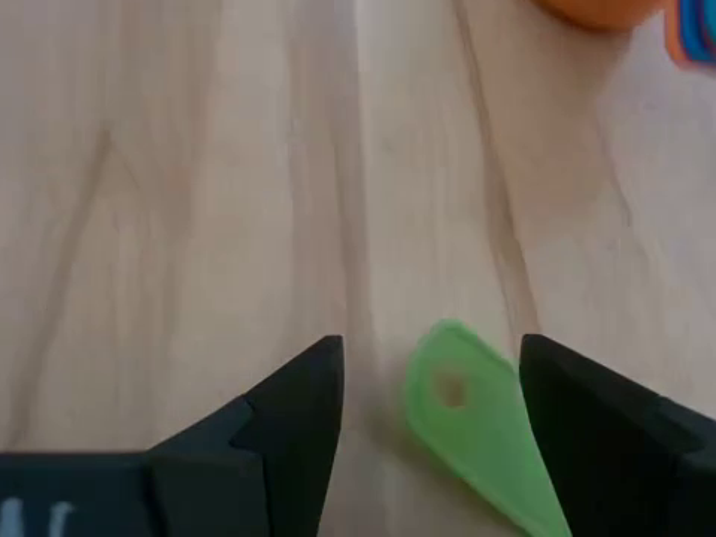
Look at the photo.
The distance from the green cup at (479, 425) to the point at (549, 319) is 3.9 cm.
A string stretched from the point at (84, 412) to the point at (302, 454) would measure 5.2 cm.
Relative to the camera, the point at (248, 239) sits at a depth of 12.5 cm.
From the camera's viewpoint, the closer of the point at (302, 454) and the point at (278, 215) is the point at (302, 454).
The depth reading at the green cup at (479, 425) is 11.3 cm.
